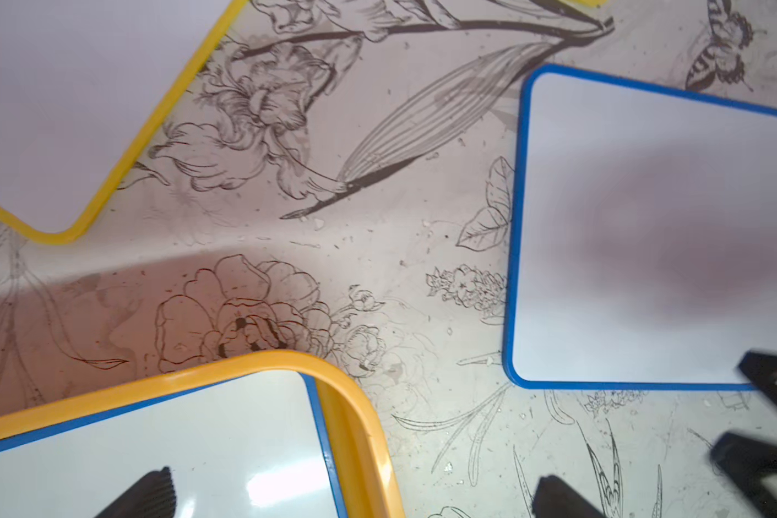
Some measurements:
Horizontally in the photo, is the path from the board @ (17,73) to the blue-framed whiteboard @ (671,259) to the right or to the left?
right
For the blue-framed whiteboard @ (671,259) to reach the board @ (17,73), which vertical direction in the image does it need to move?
up
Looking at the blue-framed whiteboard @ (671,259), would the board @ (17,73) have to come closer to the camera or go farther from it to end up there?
farther
